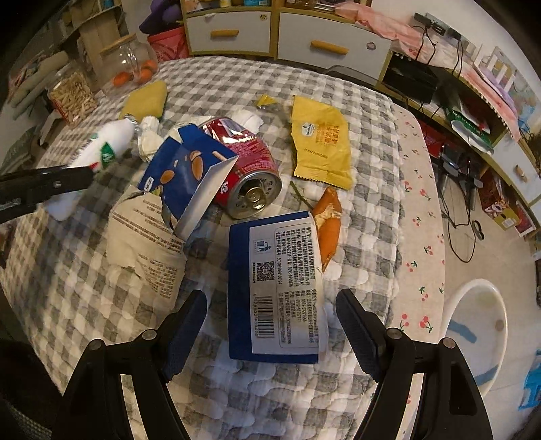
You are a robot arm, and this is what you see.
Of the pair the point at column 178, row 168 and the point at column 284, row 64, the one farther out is the point at column 284, row 64.
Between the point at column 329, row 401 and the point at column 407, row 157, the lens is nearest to the point at column 329, row 401.
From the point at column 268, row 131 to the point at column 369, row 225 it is 14 cm.
